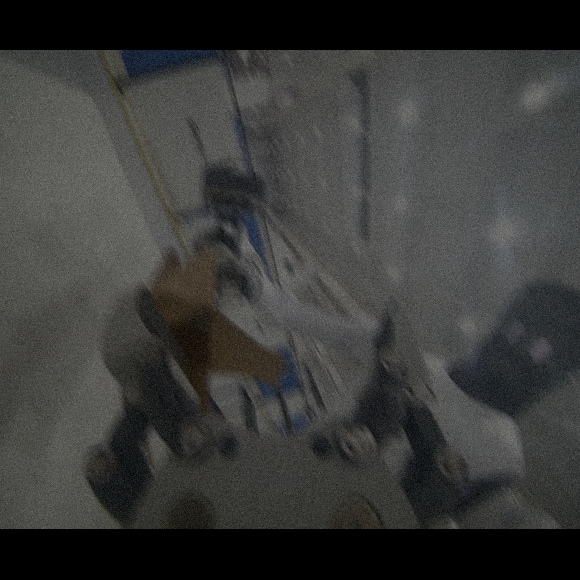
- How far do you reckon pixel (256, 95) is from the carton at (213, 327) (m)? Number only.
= 5.67
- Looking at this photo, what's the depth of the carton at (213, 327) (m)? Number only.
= 0.15
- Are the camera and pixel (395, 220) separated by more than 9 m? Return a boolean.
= False
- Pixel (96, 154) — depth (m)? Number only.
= 0.39
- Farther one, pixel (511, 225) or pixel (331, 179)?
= pixel (331, 179)
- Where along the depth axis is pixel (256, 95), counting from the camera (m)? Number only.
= 4.16
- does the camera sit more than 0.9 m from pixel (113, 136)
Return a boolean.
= True
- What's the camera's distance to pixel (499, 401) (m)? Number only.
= 0.36
